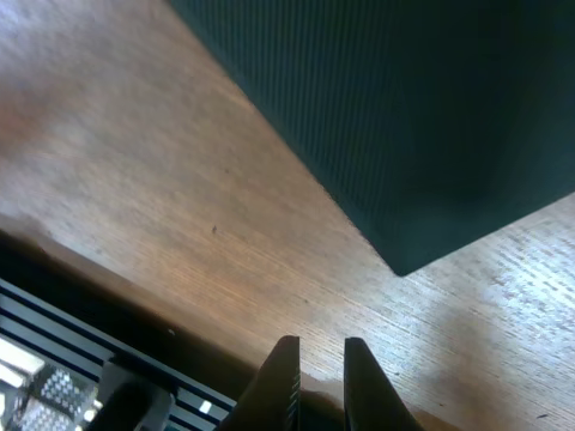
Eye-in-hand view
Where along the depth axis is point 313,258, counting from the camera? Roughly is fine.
18 centimeters

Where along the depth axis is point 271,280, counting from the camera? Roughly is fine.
20 centimeters

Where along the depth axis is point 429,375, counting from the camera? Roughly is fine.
20 centimeters

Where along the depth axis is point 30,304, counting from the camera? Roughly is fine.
23 centimeters

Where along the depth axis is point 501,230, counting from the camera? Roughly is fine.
15 centimeters

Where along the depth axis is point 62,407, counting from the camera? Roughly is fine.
28 centimeters

